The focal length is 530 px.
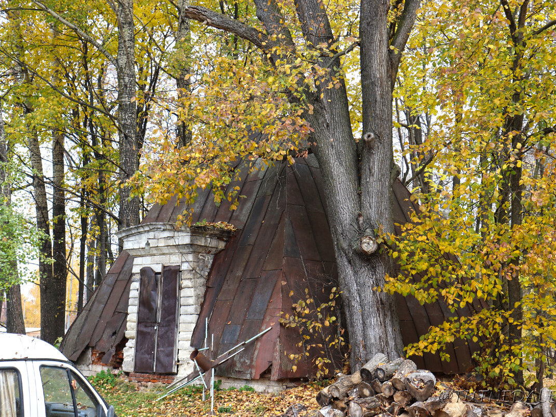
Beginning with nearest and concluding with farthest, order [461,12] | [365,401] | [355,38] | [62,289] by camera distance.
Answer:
[365,401] → [461,12] → [355,38] → [62,289]

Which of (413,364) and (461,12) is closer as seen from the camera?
(413,364)

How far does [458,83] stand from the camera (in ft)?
26.1

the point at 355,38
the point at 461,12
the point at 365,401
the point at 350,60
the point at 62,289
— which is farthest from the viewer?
the point at 62,289

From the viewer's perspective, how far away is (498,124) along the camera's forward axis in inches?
328

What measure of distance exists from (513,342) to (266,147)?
498 centimetres

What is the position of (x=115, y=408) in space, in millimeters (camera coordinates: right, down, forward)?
(-2639, 3255, 8615)

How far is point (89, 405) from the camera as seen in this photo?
4.87 metres

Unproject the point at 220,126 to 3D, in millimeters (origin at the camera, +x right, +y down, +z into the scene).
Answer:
(-1013, -1438, 9237)

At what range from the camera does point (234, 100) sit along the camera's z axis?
27.7 ft

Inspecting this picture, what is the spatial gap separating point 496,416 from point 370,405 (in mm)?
1365

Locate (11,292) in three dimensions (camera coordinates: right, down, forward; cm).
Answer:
(-632, 198, 1257)

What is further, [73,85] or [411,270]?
[73,85]

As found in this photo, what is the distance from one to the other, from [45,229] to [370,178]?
1181cm

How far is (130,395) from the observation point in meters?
9.39

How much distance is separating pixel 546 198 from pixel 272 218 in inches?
195

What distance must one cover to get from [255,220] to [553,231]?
5490mm

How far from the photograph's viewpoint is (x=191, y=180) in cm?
1051

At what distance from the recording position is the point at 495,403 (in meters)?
6.78

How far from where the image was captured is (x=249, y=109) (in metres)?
8.68

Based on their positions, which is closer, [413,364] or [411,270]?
[413,364]

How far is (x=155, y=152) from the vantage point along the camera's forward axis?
10604mm

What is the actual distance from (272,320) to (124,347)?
12.7ft
